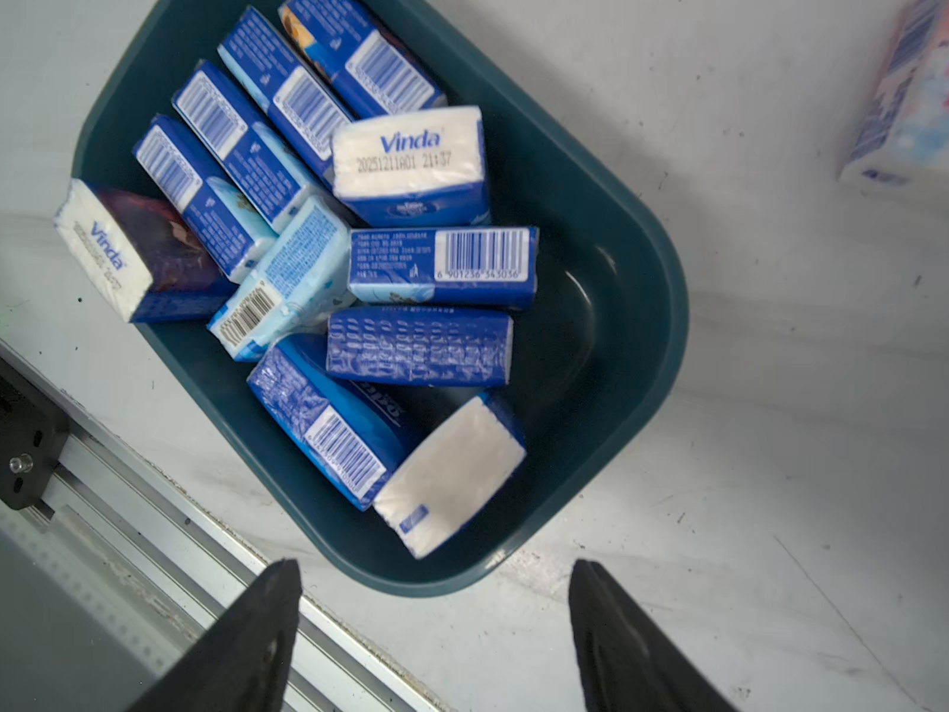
[request] Please state the horizontal and vertical adjustment that aligns the gripper's axis with the teal storage box at column 602, row 330. Answer in cm.
[reply] 7.8 cm to the right and 1.3 cm up should do it.
[request] Project the fingertip-to-teal storage box at column 602, row 330 vector onto the approach axis: how long is it (cm)?
[reply] I'd say 11.5 cm.
